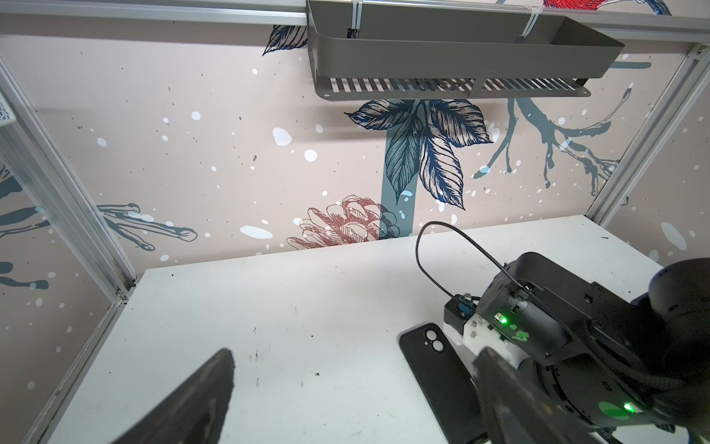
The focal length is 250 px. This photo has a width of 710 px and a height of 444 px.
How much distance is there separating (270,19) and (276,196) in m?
0.275

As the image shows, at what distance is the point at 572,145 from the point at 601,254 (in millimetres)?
248

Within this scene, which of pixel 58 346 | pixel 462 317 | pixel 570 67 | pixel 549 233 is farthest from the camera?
pixel 549 233

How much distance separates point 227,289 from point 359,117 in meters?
0.392

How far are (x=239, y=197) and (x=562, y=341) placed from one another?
19.69 inches

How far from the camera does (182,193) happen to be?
460mm

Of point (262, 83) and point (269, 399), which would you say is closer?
point (269, 399)

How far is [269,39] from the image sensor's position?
0.373 metres

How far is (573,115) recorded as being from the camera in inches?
21.75

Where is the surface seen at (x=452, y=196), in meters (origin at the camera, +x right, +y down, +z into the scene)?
(0.239, -0.045, 0.604)

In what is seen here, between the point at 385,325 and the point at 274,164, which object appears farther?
the point at 274,164

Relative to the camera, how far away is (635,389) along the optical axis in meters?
0.163

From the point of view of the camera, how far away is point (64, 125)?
1.209 feet

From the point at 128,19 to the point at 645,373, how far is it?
606mm

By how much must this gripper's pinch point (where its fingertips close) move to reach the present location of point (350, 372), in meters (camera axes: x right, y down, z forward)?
(-0.004, 0.164, 0.273)

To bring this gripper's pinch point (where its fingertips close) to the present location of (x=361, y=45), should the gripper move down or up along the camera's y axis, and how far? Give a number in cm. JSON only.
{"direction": "up", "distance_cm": 21.3}

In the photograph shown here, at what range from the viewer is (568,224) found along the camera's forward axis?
676mm

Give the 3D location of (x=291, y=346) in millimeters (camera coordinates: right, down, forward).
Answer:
(-98, 192, 394)

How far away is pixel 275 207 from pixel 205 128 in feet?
0.587

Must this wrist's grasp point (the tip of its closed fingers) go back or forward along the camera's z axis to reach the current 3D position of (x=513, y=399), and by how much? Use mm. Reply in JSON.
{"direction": "back", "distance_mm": 21}

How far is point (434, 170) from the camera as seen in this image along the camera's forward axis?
21.98 inches

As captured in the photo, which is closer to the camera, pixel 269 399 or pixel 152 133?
pixel 269 399

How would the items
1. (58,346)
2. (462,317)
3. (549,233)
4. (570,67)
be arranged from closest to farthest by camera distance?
(462,317), (570,67), (58,346), (549,233)

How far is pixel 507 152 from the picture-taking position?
1.879 feet

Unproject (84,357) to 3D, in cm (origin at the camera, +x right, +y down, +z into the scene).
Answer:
(-45.2, 22.1, 41.8)

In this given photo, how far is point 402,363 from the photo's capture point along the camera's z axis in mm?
380

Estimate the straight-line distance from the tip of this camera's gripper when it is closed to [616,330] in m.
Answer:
0.195
